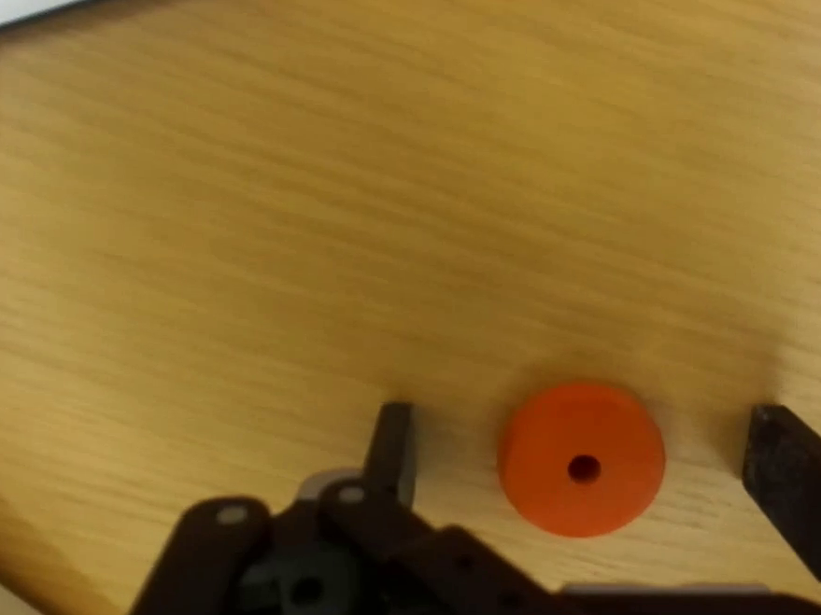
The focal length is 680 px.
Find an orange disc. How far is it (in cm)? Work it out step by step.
Pixel: (583, 441)
Endpoints: (500, 475), (662, 443)
Size in the image = √((662 − 500)² + (475 − 443)²) = 165 px
Physical size ≈ 3.7 cm
Distance = focal length × physical size ÷ size in the image = 680 × 3.7 ÷ 165 = 15.2 cm
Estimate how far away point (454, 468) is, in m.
0.16
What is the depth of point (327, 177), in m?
0.14
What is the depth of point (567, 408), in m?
0.15
